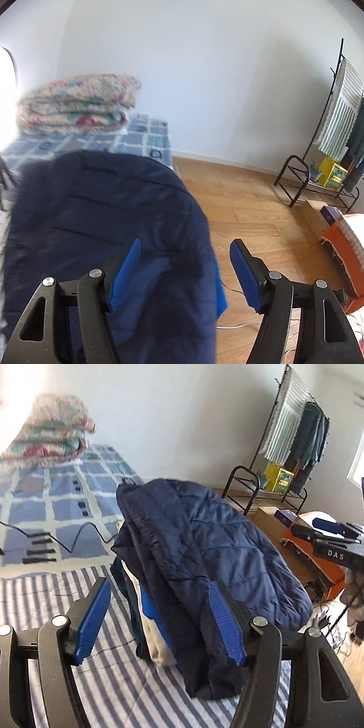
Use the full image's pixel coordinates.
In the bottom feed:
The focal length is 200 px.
need distance the blue checked blanket at (35,508) to the surface at (45,609)
Tell me briefly. Answer: Looks like 0.376 metres.
The surface at (170,432) farther than the blue checked blanket at (35,508) by? Tell me briefly. Answer: by 0.825 metres
Estimate the camera's range to the surface at (307,500). Tell me briefly. Answer: Roughly 2.787 metres from the viewpoint.
What distance separates the surface at (283,489) from the surface at (130,390)? Tell me briefly. Answer: It's about 1.983 metres.
the depth at the surface at (79,433)? Tell me briefly. Answer: The surface at (79,433) sits about 0.708 metres away.
which one closer to camera, the surface at (136,429) or the surface at (130,390)? Tell me briefly. Answer: Looks like the surface at (130,390).
